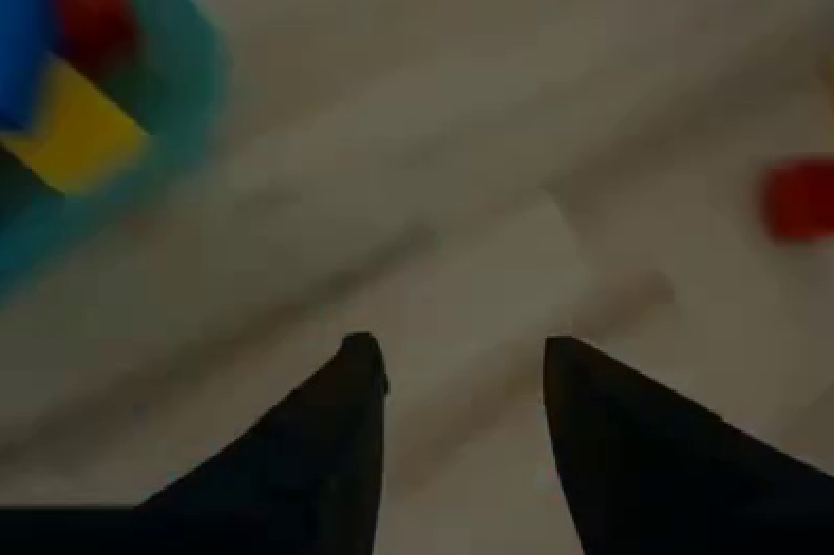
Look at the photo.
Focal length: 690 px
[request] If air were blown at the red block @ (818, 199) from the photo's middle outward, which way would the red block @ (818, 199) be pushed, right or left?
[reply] right
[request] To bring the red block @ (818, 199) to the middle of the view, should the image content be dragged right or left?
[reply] left
